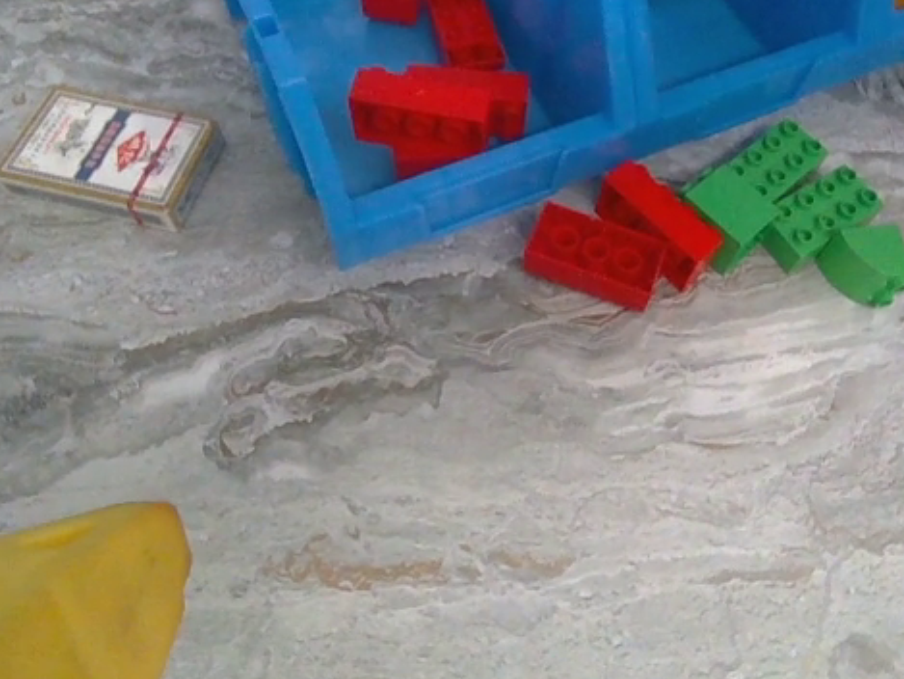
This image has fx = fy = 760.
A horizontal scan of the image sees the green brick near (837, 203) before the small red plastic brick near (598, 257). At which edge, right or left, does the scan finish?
left

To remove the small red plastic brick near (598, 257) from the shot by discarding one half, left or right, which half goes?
right

